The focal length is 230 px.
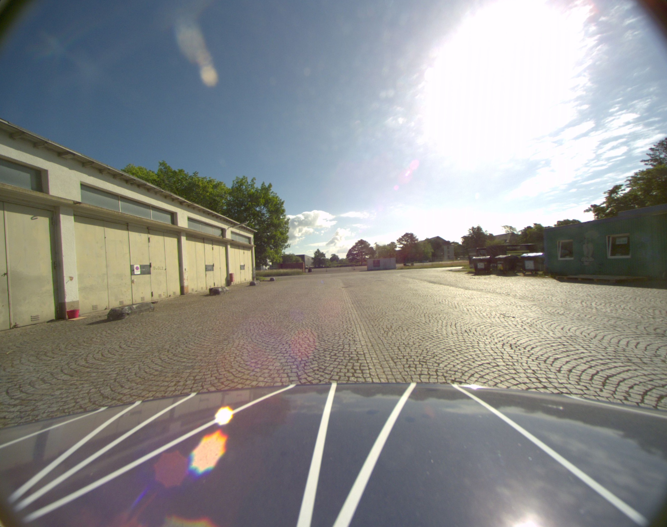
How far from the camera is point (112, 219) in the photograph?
949 cm

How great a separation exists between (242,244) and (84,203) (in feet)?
45.3

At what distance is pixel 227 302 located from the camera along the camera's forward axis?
11089 mm

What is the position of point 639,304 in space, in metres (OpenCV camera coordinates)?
(8.75, 1.11, 6.73)

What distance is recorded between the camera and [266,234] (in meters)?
30.1

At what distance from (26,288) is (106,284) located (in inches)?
94.2

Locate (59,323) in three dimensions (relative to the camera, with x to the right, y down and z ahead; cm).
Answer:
(-895, 186, 763)

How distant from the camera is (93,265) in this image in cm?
878

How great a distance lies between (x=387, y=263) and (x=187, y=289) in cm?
4274

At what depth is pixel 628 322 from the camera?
540cm

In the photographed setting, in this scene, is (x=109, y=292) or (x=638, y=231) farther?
(x=638, y=231)

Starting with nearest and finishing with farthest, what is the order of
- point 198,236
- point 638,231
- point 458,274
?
point 638,231 < point 198,236 < point 458,274

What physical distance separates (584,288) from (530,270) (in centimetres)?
725

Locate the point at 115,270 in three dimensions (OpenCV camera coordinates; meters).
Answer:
(-9.02, 0.16, 9.61)

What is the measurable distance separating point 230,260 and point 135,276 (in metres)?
9.31

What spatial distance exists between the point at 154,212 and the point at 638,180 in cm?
4461

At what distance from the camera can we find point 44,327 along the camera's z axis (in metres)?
7.14

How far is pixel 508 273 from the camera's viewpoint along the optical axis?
726 inches

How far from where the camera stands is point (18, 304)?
667 cm

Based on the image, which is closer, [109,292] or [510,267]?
[109,292]

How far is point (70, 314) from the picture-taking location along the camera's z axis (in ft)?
25.6

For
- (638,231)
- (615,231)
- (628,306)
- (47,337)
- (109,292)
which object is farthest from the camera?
(615,231)

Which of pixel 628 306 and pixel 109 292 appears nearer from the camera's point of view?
pixel 628 306
